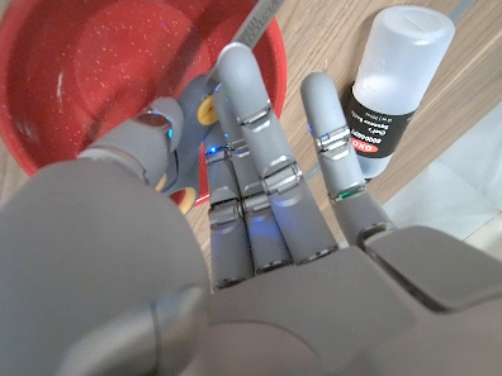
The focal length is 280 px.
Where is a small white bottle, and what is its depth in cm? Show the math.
Position in the image: (412, 29)
Endpoints: (357, 72), (419, 103)
Size in pixels = sqrt((419 - 357)^2 + (103 - 72)^2) = 69 px
Actual size: about 5.8 cm
Depth = focal length * actual size / size in pixels = 280 * 5.8 / 69 = 23.5 cm
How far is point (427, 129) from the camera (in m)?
0.416
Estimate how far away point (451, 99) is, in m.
0.385
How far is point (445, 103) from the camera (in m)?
0.385
